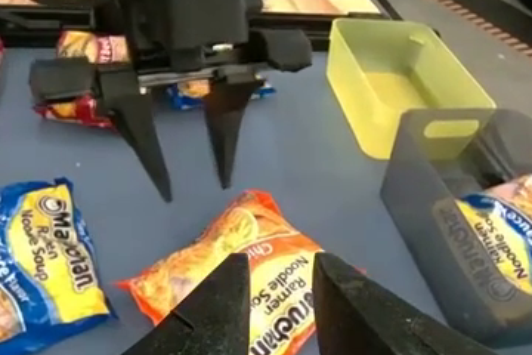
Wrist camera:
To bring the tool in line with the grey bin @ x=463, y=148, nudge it right.
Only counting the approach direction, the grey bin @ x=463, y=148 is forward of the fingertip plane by 37.8 centimeters.
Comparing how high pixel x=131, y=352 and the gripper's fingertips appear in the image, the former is lower.
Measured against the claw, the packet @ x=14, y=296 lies left.
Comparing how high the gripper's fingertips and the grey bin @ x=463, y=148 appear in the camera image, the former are lower.
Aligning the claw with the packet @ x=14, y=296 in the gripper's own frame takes 15.8 centimeters left and 11.0 centimeters down.
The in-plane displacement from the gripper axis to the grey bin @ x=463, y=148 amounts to 21.0 centimeters right and 7.0 centimeters down.
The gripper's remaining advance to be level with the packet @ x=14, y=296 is 16.5 centimeters.
